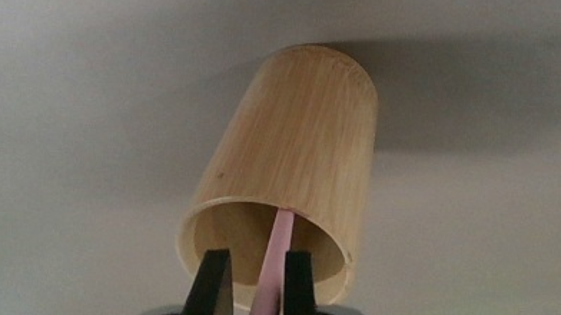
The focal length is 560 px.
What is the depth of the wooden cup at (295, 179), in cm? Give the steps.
True size ≈ 7.8 cm
Endpoints: (208, 165), (366, 191)
Size in the image = √((366 − 208)² + (191 − 165)²) = 160 px
Depth = focal length × true size ÷ size in the image = 560 × 7.8 ÷ 160 = 27.3 cm
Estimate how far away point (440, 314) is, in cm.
43.1
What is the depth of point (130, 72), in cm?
36.6
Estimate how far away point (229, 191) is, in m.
0.229
